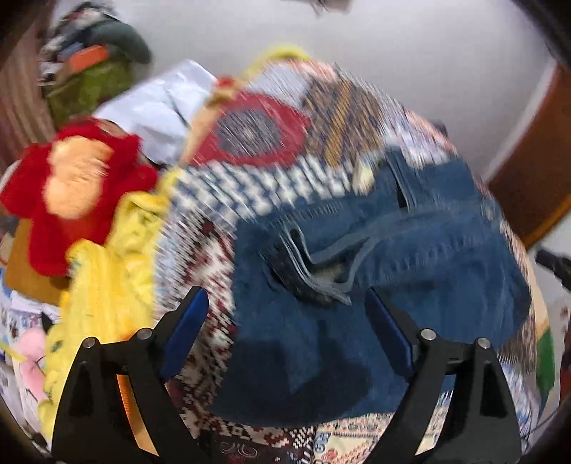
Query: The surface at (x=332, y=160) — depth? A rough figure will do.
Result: 33 cm
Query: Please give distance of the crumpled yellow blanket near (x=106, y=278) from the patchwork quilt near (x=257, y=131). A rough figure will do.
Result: 31 cm
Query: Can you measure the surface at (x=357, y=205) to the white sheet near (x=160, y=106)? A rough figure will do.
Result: 56 cm
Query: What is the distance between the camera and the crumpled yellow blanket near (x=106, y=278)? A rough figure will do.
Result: 16 cm
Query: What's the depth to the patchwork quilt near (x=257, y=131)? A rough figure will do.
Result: 35 cm
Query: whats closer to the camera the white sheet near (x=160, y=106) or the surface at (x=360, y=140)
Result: The surface at (x=360, y=140)
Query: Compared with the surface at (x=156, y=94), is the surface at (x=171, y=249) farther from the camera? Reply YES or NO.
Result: NO
